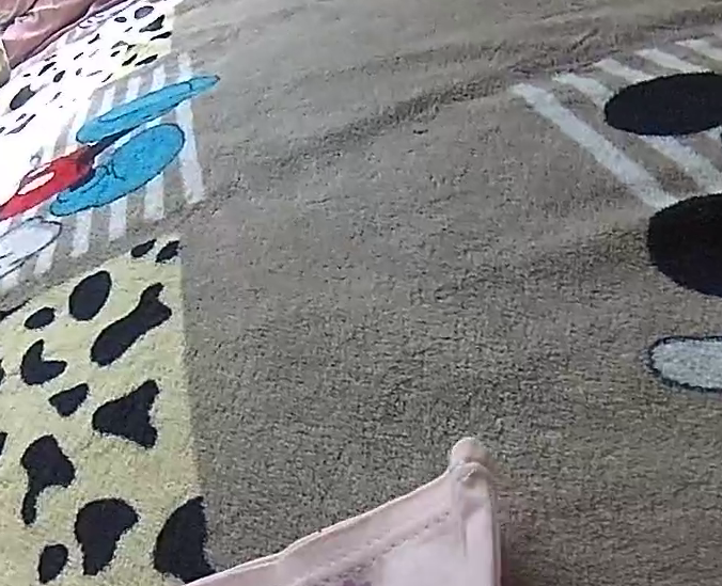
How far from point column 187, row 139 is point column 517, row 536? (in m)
About 0.350 m
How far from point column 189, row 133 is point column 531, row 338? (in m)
About 0.302 m
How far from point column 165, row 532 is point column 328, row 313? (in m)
About 0.097 m
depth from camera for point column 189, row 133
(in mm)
About 477 mm
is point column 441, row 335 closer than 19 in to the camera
Yes
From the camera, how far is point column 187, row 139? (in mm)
About 471 mm
